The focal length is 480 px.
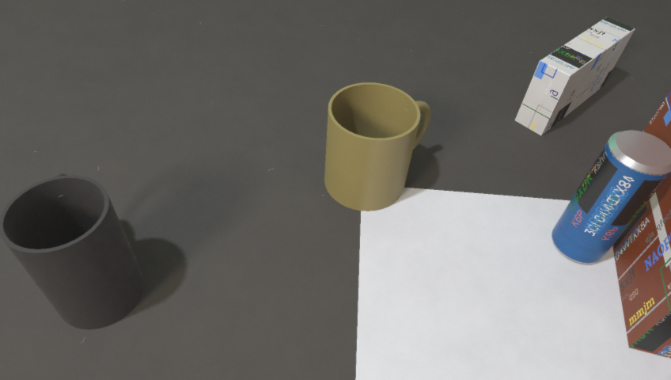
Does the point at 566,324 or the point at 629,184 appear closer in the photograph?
the point at 629,184

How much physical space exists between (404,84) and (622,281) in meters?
0.36

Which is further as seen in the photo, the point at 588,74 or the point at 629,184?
the point at 588,74

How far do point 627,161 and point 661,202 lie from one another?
0.228 ft

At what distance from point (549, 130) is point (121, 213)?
52.2 centimetres

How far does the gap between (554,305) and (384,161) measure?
206mm

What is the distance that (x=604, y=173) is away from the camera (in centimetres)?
41.1

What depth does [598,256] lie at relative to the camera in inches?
18.43

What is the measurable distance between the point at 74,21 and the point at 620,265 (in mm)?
802

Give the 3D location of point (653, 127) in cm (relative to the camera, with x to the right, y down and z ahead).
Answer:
(30.9, -6.0, 46.9)

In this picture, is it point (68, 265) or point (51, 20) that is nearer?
point (68, 265)

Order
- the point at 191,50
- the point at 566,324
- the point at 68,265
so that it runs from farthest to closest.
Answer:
the point at 191,50
the point at 566,324
the point at 68,265

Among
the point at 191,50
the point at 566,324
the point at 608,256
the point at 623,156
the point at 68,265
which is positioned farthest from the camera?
the point at 191,50

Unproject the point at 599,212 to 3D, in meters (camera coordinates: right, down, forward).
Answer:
(0.235, 0.020, 0.429)

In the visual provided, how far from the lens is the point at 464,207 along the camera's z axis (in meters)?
0.52

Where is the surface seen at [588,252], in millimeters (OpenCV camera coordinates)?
(243, 61, 464)

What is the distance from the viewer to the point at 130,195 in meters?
0.51

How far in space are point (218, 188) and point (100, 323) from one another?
180mm

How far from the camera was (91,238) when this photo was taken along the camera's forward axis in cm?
34.2

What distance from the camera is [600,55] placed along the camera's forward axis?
587 mm

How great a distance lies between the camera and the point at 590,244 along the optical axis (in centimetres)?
45.5

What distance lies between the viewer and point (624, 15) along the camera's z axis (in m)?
0.85

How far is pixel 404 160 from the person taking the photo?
1.566 feet
